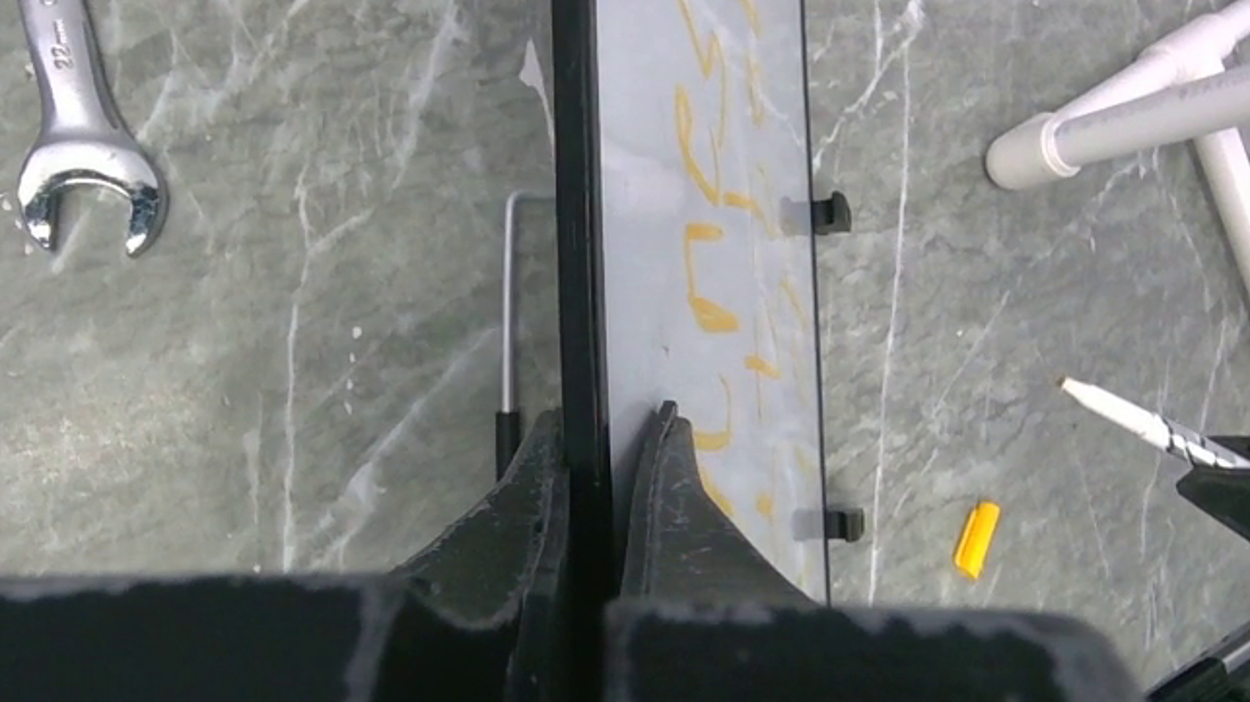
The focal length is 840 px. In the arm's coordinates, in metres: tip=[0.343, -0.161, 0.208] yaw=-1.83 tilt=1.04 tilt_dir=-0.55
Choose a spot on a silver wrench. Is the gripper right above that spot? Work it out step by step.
Silver wrench: pixel (88, 152)
Spot straight below the gripper: (413, 414)
Offset right in the image ≈ -0.115 m
Offset up in the image ≈ 0.091 m
Image right, in the arm's axes = (cos(yaw), sin(yaw)) = (cos(-1.83), sin(-1.83)) = (-0.256, -0.967)
Image up, in the arm's axes = (-sin(yaw), cos(yaw)) = (0.967, -0.256)
Move = offset right * image right + offset up * image up = -0.115 * (-0.256, -0.967) + 0.091 * (0.967, -0.256) = (0.117, 0.088) m
Target = tip + move = (0.343, -0.161) + (0.117, 0.088) = (0.460, -0.073) m
Length of the move = sqrt(0.117^2 + 0.088^2) = 0.146 m
Lined up (within 0.02 m)? 0.146 >= 0.02, so no
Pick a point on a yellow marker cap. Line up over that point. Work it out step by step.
Yellow marker cap: pixel (986, 514)
Spot straight below the gripper: (413, 414)
Offset right in the image ≈ 0.310 m
Offset up in the image ≈ -0.056 m
Image right, in the arm's axes = (cos(yaw), sin(yaw)) = (cos(-1.83), sin(-1.83)) = (-0.256, -0.967)
Image up, in the arm's axes = (-sin(yaw), cos(yaw)) = (0.967, -0.256)
Move = offset right * image right + offset up * image up = 0.310 * (-0.256, -0.967) + (-0.056) * (0.967, -0.256) = (-0.134, -0.285) m
Target = tip + move = (0.343, -0.161) + (-0.134, -0.285) = (0.209, -0.446) m
Length of the move = sqrt((-0.134)^2 + (-0.285)^2) = 0.315 m
Lined up already (within 0.02 m)? 0.315 >= 0.02, so no
